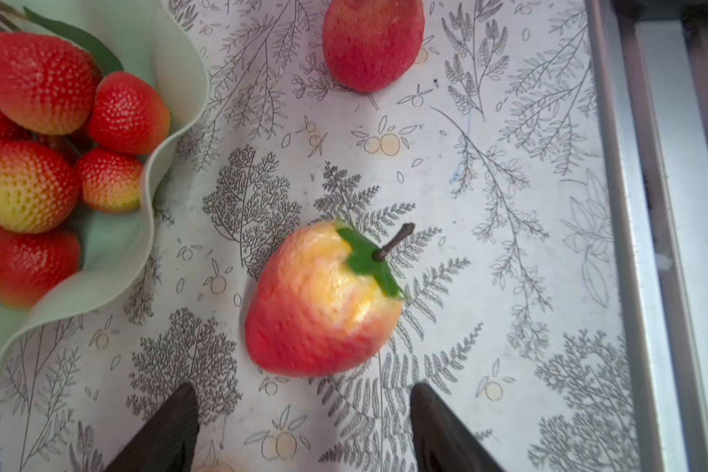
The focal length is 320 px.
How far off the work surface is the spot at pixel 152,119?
Around 39mm.
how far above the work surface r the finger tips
Around 71mm.
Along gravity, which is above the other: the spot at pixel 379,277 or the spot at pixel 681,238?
The spot at pixel 379,277.
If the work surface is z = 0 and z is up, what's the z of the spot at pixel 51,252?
Around 34mm.
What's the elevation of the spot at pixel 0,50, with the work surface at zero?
Around 87mm.
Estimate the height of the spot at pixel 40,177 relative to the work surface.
Around 60mm.
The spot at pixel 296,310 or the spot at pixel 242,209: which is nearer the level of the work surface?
The spot at pixel 242,209.
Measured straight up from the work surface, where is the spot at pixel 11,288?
Around 38mm.
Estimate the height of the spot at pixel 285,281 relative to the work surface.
Around 49mm.
